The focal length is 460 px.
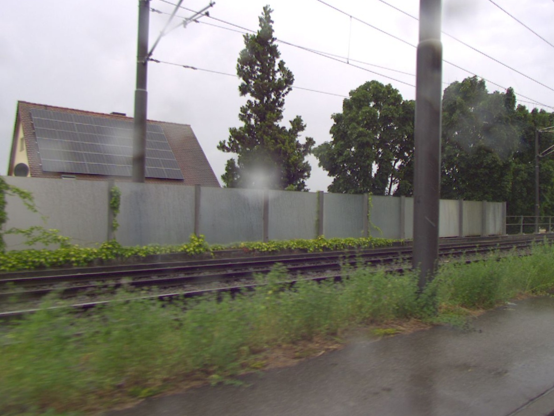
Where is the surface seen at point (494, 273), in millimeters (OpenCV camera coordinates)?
(3166, 906, 6724)

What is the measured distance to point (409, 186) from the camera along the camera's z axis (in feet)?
69.2

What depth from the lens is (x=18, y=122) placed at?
28.0m

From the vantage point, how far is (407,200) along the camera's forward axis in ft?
65.4

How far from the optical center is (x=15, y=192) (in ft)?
33.9

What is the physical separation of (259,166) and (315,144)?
3512 mm

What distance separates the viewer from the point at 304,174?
26.3m

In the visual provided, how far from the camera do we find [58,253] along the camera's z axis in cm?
1061

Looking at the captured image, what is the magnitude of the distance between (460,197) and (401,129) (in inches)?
346

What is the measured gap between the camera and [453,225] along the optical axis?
22.5 m

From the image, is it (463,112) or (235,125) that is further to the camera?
(463,112)

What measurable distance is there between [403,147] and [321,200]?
6.92 m

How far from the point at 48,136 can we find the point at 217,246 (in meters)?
17.3

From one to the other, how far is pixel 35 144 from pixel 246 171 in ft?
37.8

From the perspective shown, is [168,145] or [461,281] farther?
[168,145]

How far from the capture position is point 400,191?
2116 cm

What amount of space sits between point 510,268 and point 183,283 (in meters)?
5.78

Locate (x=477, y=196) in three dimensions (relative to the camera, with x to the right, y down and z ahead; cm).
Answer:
(1146, -63, 2655)

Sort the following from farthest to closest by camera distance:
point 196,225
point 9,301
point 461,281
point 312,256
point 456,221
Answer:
1. point 456,221
2. point 312,256
3. point 196,225
4. point 9,301
5. point 461,281

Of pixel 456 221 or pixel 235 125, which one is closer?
pixel 456 221

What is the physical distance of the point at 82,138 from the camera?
2730 cm

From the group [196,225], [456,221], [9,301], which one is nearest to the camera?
[9,301]

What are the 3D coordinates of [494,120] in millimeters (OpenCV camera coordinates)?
(12120, -4683, 25900)
